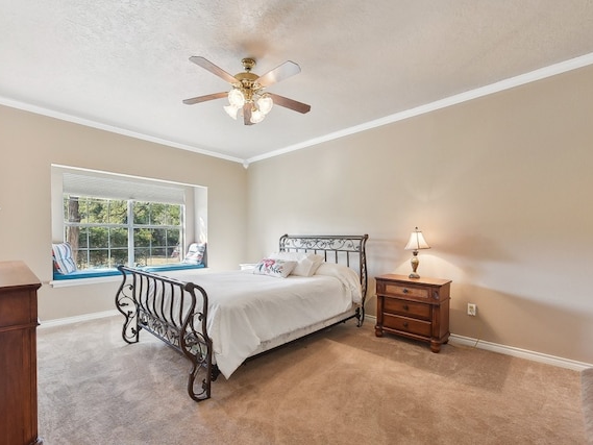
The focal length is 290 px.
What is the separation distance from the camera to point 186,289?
2049 millimetres

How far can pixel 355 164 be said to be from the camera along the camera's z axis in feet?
13.6

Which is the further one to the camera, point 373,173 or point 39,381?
point 373,173

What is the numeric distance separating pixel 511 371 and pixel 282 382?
200 centimetres

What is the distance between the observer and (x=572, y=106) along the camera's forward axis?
2.64 metres

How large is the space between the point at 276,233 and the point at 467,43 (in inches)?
146

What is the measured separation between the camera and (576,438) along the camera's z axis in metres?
1.76

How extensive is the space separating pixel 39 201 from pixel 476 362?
515 cm

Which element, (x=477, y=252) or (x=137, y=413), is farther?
(x=477, y=252)

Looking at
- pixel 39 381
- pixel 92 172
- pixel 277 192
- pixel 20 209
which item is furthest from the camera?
pixel 277 192

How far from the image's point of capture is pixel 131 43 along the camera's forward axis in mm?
2213

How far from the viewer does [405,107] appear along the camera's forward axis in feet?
11.6

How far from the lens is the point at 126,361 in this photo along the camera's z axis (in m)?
2.66

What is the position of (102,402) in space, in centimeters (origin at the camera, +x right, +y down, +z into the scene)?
(-139, 130, 202)

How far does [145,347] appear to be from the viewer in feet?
9.74

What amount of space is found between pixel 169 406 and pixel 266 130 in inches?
136

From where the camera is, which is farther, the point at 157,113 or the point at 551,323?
the point at 157,113

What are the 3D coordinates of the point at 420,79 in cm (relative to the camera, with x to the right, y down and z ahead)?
(122, -141, 288)

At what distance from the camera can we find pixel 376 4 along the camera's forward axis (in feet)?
6.27

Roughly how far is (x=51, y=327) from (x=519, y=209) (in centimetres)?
543

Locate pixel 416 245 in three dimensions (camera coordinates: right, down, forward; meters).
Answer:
(1.31, 0.25, 3.21)

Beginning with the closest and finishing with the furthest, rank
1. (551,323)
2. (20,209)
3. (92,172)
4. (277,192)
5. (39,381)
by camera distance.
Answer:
1. (39,381)
2. (551,323)
3. (20,209)
4. (92,172)
5. (277,192)

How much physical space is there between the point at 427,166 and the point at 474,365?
213cm
